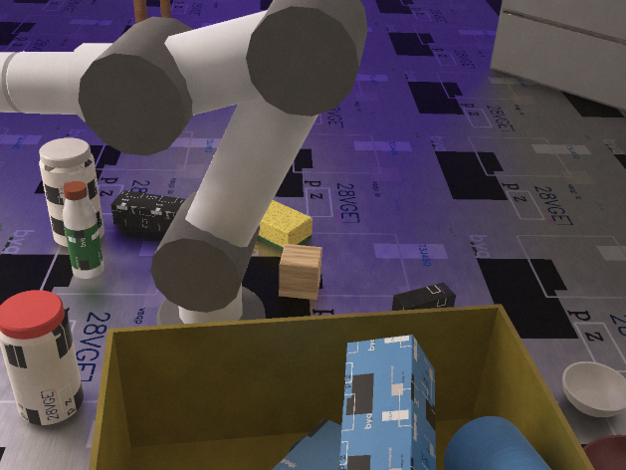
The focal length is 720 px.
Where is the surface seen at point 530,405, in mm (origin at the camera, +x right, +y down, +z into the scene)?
(206, 161, 676)

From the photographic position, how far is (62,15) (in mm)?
2017

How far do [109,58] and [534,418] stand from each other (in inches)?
20.45

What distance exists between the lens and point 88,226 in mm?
987

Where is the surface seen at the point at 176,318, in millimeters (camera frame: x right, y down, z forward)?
(-174, 106, 914)

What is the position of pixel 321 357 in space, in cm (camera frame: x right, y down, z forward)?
(0.9, 12.8, 74.8)

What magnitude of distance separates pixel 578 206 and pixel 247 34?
79.1cm

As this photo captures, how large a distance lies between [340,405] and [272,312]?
22.7 centimetres

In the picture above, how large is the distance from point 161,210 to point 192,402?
0.43m

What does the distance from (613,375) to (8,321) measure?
27.47 inches

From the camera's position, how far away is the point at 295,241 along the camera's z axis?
110.2 centimetres

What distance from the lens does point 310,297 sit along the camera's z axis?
1.01m

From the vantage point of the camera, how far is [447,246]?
1137 mm

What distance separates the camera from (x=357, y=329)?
2.402ft

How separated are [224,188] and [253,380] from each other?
8.17 inches

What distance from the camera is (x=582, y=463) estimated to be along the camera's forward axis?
58.4cm

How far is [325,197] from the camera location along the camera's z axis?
1.25 meters

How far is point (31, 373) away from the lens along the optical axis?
0.76 metres
